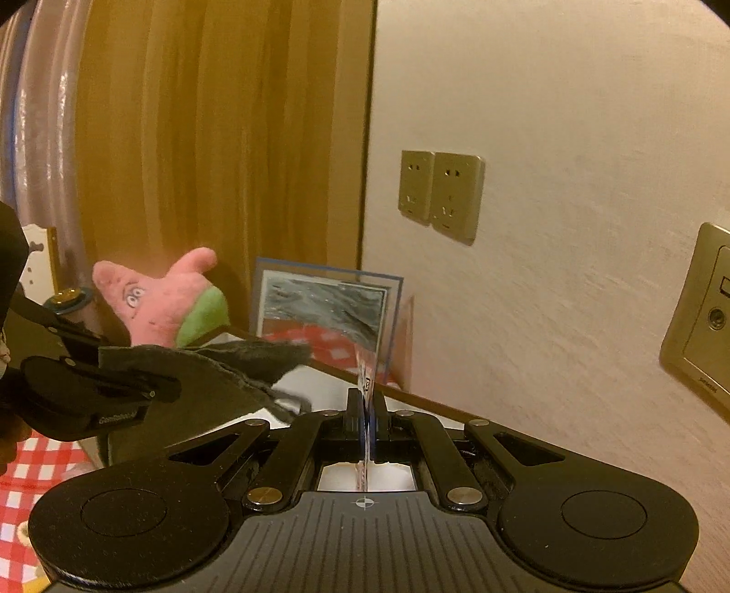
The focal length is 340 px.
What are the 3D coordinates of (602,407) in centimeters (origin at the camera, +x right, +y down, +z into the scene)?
(16.8, 6.4, 19.1)

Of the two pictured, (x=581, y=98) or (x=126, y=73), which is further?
(x=126, y=73)

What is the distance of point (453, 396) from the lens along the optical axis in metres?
0.388

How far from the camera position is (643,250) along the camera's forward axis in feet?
0.503

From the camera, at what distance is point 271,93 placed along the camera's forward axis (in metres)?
0.433

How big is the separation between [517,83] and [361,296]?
0.314m

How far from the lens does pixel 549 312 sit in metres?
0.239

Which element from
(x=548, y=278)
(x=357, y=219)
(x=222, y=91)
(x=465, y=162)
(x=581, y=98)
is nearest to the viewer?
(x=581, y=98)

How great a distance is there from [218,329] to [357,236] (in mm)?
305

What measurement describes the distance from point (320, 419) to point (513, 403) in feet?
0.822

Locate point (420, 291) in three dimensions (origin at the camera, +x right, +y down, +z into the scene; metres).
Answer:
(0.073, -0.033, 0.436)

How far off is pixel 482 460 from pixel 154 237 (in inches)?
22.12

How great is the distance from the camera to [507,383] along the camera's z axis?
0.968 ft

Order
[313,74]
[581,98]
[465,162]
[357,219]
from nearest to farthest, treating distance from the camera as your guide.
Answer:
[581,98] → [465,162] → [313,74] → [357,219]

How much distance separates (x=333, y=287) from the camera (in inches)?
17.79

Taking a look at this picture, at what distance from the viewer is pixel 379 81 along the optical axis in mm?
453

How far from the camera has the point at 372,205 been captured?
0.545 metres

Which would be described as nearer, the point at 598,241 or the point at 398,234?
the point at 598,241

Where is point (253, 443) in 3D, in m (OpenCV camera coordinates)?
(-0.027, 0.031, 0.076)

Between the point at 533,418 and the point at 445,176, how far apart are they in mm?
256

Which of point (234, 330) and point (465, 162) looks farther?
point (234, 330)

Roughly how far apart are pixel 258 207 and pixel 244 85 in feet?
0.673

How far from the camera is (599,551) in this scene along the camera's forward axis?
0.035 metres
